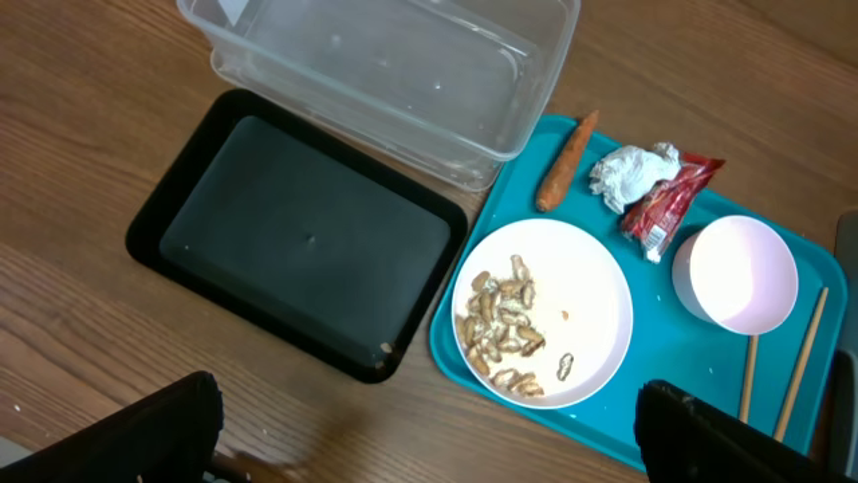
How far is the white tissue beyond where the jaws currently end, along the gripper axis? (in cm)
36 cm forward.
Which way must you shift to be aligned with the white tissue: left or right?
Right.
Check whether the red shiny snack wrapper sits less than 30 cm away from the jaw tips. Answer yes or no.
no
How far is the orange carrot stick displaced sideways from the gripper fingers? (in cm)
Estimate: 13 cm right.
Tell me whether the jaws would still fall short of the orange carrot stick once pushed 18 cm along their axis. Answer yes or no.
yes
